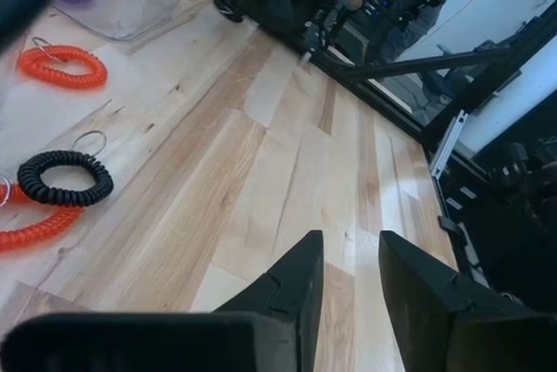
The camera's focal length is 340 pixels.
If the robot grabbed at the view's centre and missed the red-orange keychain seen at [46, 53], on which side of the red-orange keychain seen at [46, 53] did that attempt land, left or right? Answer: right
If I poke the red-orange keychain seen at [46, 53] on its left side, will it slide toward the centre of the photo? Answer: yes
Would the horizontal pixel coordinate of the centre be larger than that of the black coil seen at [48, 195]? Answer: yes
